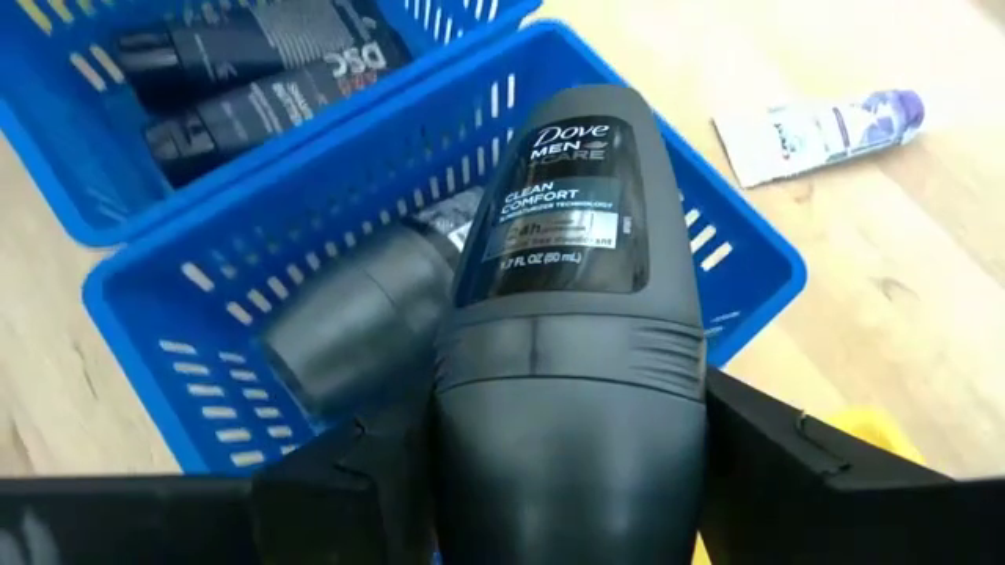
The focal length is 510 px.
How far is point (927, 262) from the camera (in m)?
0.21
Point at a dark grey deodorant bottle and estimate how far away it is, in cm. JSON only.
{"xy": [570, 400], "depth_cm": 7.1}
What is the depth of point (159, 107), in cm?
18.5
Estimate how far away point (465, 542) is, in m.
0.07
